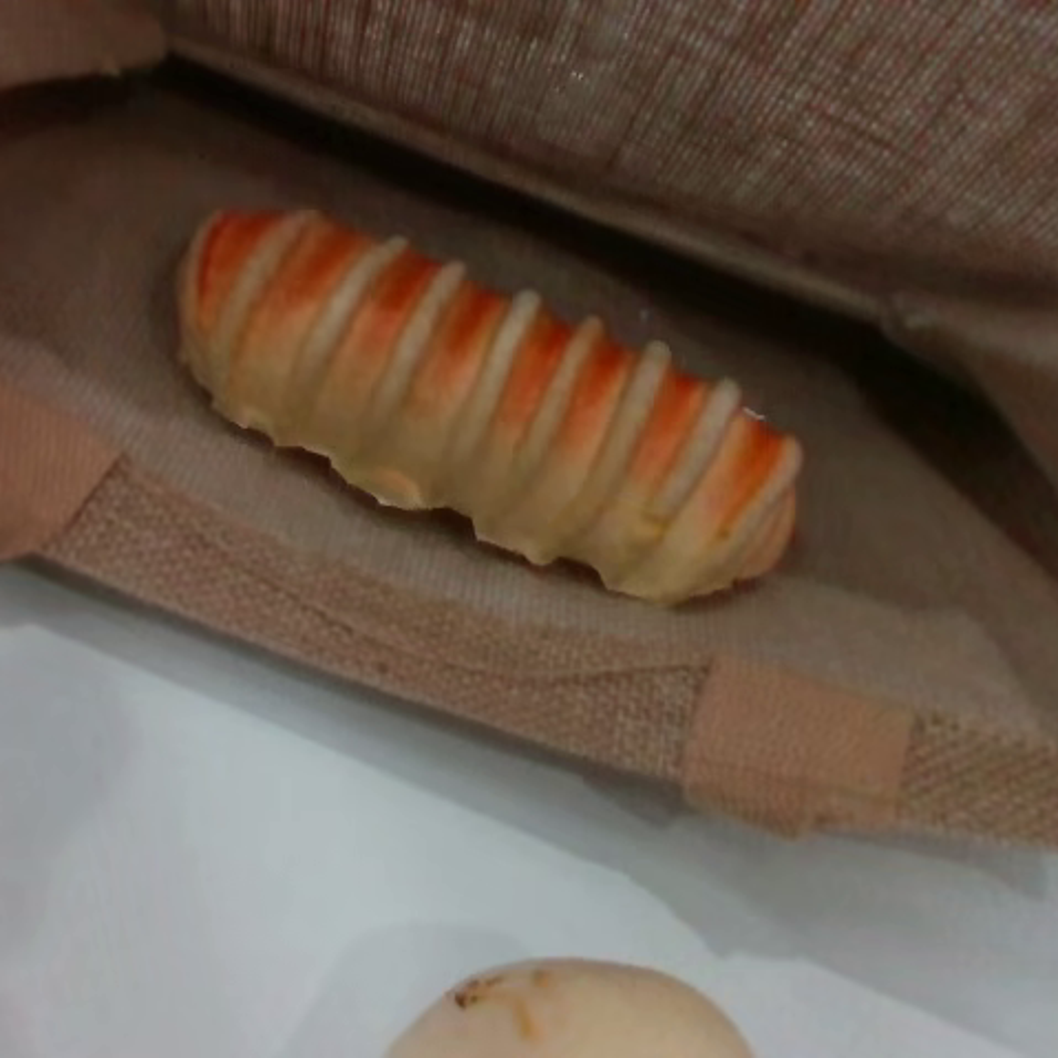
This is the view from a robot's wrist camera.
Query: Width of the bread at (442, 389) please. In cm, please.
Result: That'd be about 5.0 cm.
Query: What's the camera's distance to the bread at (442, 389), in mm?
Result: I'd say 272 mm.
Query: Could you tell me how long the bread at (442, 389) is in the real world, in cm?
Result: That's around 13.9 cm.
